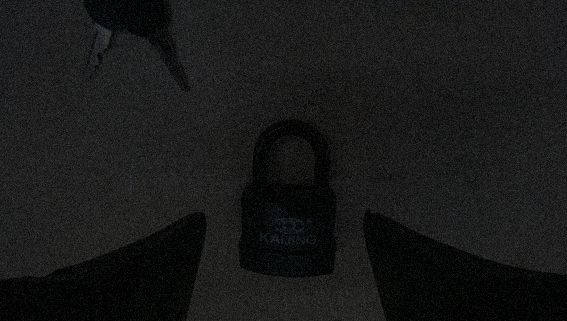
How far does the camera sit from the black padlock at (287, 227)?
15.7 cm

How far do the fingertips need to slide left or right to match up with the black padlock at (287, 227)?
right by 0.2 cm

